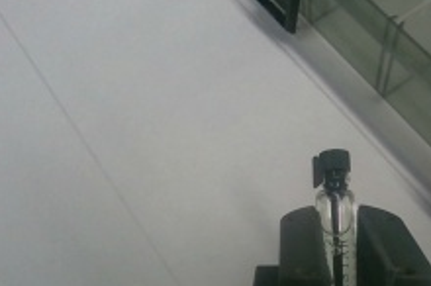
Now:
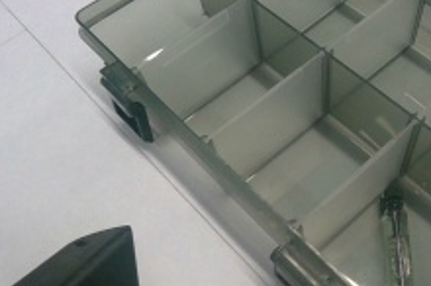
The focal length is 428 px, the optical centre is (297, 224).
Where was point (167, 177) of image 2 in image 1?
[309, 74]
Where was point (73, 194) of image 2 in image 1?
[204, 85]
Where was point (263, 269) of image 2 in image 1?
[422, 184]
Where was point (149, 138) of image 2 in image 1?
[292, 28]
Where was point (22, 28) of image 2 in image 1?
out of view
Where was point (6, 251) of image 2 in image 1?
[133, 139]
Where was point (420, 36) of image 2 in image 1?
out of view
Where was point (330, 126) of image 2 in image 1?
out of view
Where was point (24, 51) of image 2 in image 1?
out of view
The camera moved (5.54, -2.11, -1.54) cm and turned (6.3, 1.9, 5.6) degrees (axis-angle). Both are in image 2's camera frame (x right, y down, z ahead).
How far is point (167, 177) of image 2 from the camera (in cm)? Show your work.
In image 1: (309, 74)
Lens distortion: small
Corrected for the turn = (309, 74) rotated by (-6.3, -1.9, -5.6) degrees = (283, 125)
Disparity in x = 283 − 167 = 116 px
Pixels from centre = 283 − 297 = -14 px
Depth = (focal length × move right − pixels from centre × move ahead) ÷ disparity = (428 × 5.54 − (-14) × (-1.54)) ÷ 116 = (2371.12 − 21.56) ÷ 116 = 2349.56 ÷ 116 = 20.3 cm
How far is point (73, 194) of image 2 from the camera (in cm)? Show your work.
In image 1: (204, 85)
Lens distortion: small
Corrected for the turn = (204, 85) rotated by (-6.3, -1.9, -5.6) degrees = (181, 145)
Disparity in x = 181 − 73 = 108 px
Pixels from centre = 181 − 297 = -116 px
Depth = (focal length × move right − pixels from centre × move ahead) ÷ disparity = (428 × 5.54 − (-116) × (-1.54)) ÷ 108 = (2371.12 − 178.64) ÷ 108 = 2192.48 ÷ 108 = 20.3 cm
